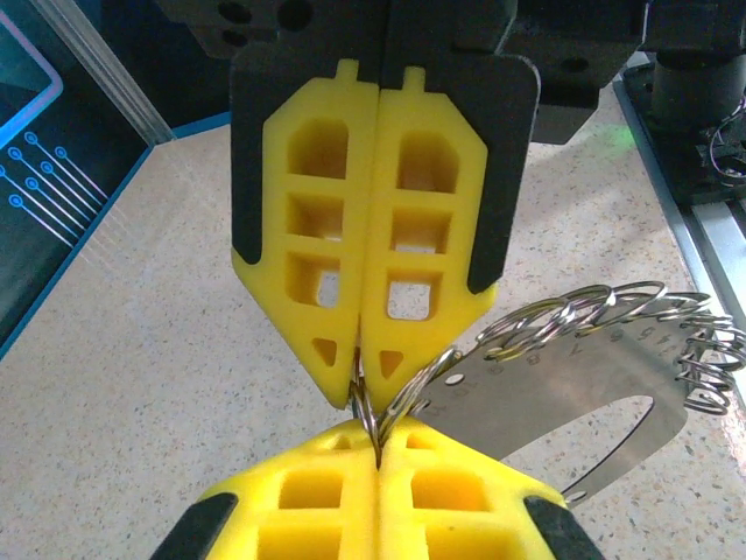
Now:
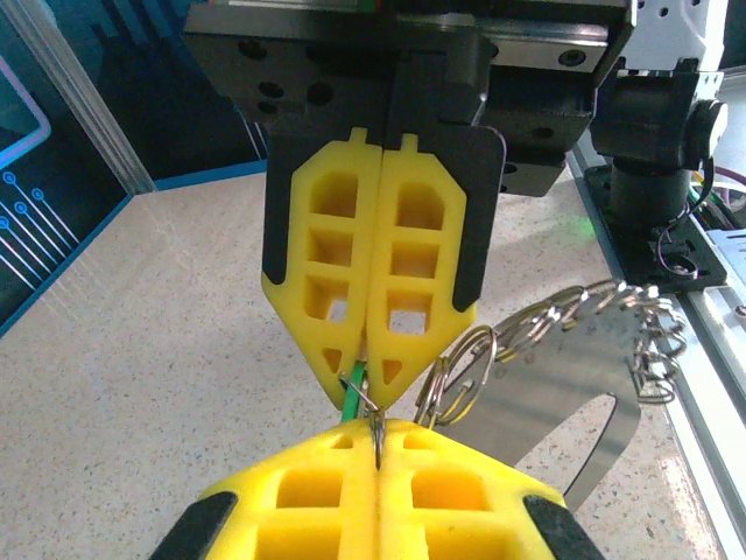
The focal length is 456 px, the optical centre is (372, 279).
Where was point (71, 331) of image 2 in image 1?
[109, 284]
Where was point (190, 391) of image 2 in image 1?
[224, 334]
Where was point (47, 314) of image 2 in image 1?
[86, 268]
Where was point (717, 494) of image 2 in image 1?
out of view
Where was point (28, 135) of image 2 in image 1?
[42, 92]
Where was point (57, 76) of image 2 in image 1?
[60, 26]
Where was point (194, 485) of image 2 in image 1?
[234, 421]
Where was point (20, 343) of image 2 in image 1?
[65, 298]
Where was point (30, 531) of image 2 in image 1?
[96, 465]
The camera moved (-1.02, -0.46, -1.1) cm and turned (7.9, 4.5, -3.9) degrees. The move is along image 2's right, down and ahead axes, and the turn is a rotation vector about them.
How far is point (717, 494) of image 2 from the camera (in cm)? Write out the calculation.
Same point in image 1: out of view, so can't triangulate
Estimated depth ≈ 25.5 cm
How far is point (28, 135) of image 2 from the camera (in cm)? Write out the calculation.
Same point in image 1: (42, 92)
Lens distortion: small
Corrected for the turn = (42, 92) rotated by (-7.9, -4.5, 3.9) degrees = (15, 130)
Disparity in x = 15 - 28 = -13 px
Pixels from centre = 15 - 372 = -357 px
Depth = (focal length × move right - pixels from centre × move ahead) / disparity = (456 × (-1.02) - (-357) × (-1.1)) / (-13) = (-465.12 - 392.7) / (-13) = -857.82 / (-13) = 66.0 cm
